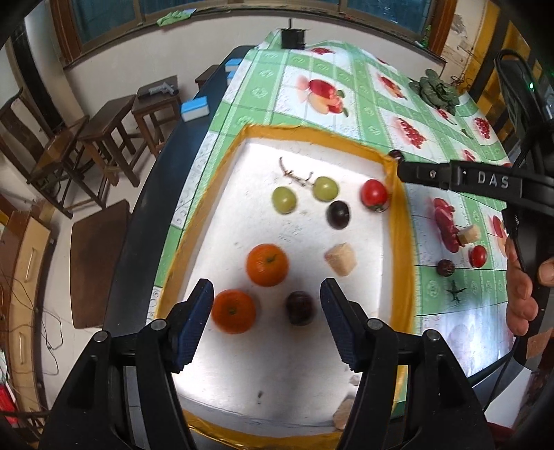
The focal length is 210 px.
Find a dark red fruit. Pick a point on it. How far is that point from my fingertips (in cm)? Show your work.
Where the fingertips would meet: at (266, 282), depth ≈ 13.1 cm
Dark red fruit: at (298, 303), depth ≈ 15.9 cm
Ahead = object depth - fingertip depth = 15.9 - 13.1 = 2.8 cm
Right of the fingertips ≈ 2.6 cm
Down from the fingertips ≈ 2.5 cm
Total distance = √(ahead² + right² + down²) = √(2.8² + 2.6² + 2.5²) = 4.6 cm
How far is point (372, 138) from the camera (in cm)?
29.2
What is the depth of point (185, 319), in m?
0.079
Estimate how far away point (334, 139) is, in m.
0.216
